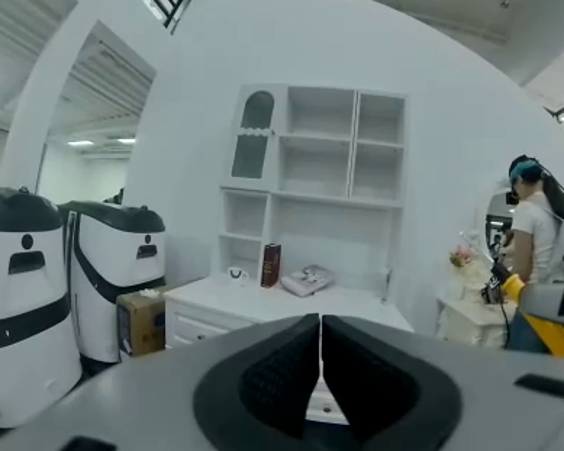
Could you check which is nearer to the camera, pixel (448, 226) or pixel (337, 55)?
pixel (448, 226)
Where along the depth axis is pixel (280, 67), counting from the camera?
141 cm.
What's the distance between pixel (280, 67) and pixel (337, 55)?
Estimated: 43 cm.
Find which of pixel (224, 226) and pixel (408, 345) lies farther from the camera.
Pixel (224, 226) is further away.
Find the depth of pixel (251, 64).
Roughly 147 cm.
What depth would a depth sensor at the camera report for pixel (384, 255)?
Depth: 123 cm.
